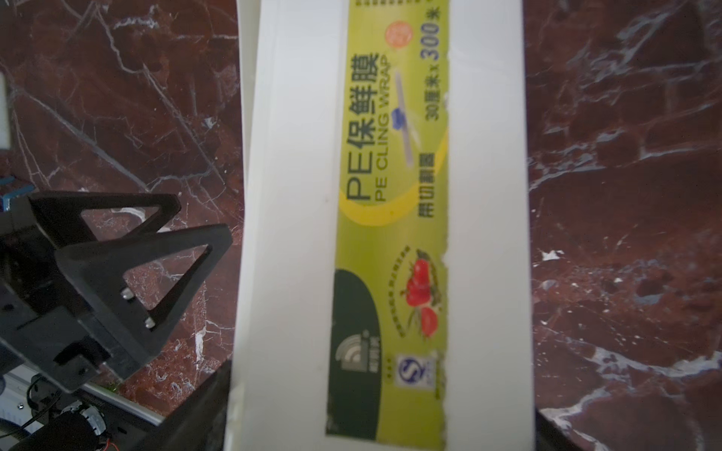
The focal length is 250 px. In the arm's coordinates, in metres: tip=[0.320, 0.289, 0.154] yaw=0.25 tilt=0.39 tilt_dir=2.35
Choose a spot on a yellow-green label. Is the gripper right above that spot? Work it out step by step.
Yellow-green label: at (387, 379)
Where the gripper would land: (390, 265)
Error right in the image: about 0.009 m
Error up in the image: about 0.018 m, ignoring height (the point only appears below the landing spot because of the viewpoint)
Image right, in the arm's axes = (cos(yaw), sin(yaw)) = (cos(0.25), sin(0.25)) = (0.969, 0.247)
Image up, in the arm's axes = (-sin(yaw), cos(yaw)) = (-0.247, 0.969)
Move = error right * image right + error up * image up = 0.009 * (0.969, 0.247) + 0.018 * (-0.247, 0.969) = (0.004, 0.020) m
Goal = tip + move = (0.320, 0.289) + (0.004, 0.020) = (0.324, 0.309) m
Length of the move = sqrt(0.004^2 + 0.020^2) = 0.02040 m
Lined up (within 0.02 m)? 0.02040 >= 0.02, so no
